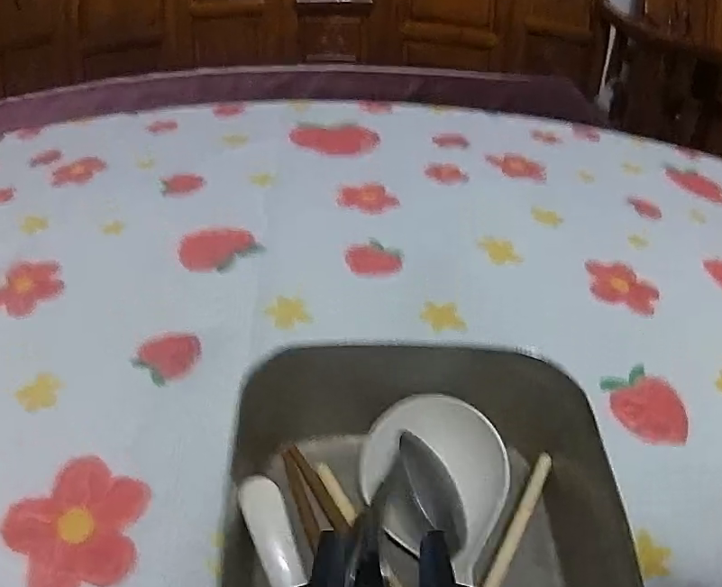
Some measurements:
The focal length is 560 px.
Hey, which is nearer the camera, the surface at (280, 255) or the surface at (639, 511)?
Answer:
the surface at (639, 511)
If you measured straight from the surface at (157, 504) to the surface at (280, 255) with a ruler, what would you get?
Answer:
17.7 cm
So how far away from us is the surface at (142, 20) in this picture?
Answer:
105.5 cm
